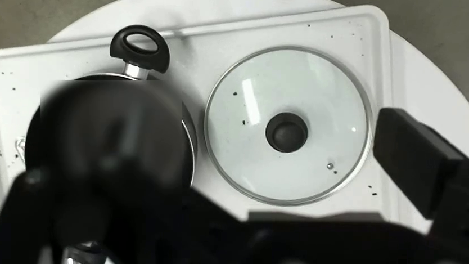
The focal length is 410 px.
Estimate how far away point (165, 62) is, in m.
0.554
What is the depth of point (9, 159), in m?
0.708
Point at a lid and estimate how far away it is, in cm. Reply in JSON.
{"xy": [288, 122], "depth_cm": 56.4}
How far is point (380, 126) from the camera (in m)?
0.157
